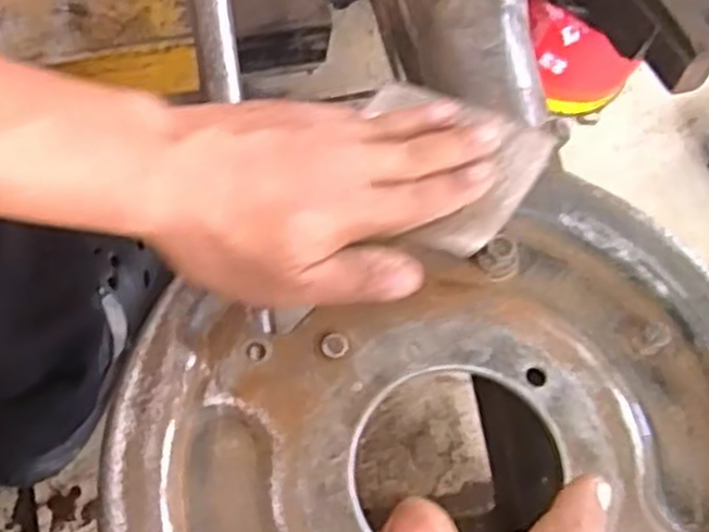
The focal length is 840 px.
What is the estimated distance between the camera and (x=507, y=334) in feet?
1.277

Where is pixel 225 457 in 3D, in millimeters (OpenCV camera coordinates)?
(-57, 85, 367)

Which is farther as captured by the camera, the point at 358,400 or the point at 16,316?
the point at 16,316

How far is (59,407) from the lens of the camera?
0.604 meters

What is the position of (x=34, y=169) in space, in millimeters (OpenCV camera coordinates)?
(-113, -34, 294)

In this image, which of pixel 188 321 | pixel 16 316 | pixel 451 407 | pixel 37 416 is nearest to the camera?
pixel 188 321

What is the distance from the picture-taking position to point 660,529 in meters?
0.364

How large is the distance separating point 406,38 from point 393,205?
17.1 centimetres

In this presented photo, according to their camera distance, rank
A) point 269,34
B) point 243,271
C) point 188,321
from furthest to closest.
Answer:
point 269,34
point 188,321
point 243,271

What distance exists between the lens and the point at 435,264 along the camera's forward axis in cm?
40.5

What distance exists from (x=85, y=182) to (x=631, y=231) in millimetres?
246

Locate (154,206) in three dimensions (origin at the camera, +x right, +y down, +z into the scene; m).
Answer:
(-0.076, -0.023, 0.316)

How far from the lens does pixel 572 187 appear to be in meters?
0.401

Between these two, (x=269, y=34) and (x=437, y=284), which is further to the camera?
(x=269, y=34)

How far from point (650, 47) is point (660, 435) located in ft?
1.238

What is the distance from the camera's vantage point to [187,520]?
35.6cm

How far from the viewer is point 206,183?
0.324 metres

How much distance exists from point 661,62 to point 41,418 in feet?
1.756

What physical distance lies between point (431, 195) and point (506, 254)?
0.146 ft

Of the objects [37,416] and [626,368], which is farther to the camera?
[37,416]

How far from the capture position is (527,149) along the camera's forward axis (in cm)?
40.7

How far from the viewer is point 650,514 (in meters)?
0.366

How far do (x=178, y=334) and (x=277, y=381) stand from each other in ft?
0.161
